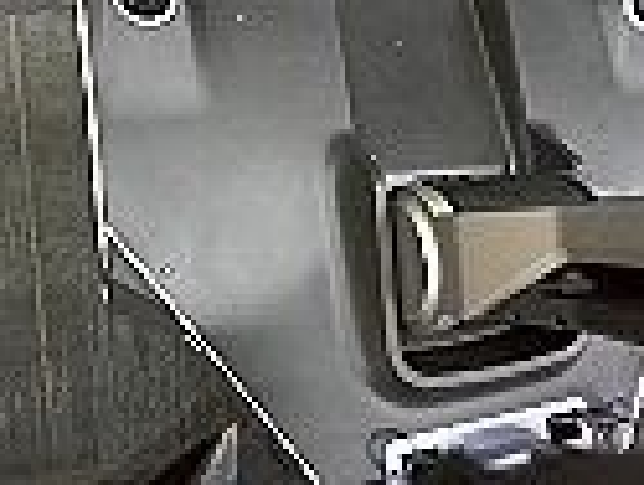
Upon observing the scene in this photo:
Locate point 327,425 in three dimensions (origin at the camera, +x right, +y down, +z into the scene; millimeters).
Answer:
(4, 157, 393)

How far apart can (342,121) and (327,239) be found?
11.1 cm

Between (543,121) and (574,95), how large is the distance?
53mm

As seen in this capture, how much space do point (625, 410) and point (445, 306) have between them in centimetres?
28.6

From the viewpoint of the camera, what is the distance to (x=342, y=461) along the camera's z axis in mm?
394

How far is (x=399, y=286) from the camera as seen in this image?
1.292ft

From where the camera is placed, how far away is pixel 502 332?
1.614ft

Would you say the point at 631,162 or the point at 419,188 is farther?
the point at 631,162

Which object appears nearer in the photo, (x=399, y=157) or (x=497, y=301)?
(x=497, y=301)

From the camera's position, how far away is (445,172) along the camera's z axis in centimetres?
48.1

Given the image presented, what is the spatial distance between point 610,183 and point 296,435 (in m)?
0.42

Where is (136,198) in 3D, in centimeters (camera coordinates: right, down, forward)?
(-15.0, -3.6, 36.7)

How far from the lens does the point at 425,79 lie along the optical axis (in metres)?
0.50

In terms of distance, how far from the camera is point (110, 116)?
14.44 inches

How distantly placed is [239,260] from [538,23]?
0.41m

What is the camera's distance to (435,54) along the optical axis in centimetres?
51.1

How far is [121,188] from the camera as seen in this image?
364mm

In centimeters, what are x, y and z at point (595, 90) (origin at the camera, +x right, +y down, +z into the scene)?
(29.6, -16.5, 52.5)

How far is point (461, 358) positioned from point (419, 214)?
6.37 inches

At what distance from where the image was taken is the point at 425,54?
0.51 metres

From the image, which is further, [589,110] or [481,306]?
[589,110]
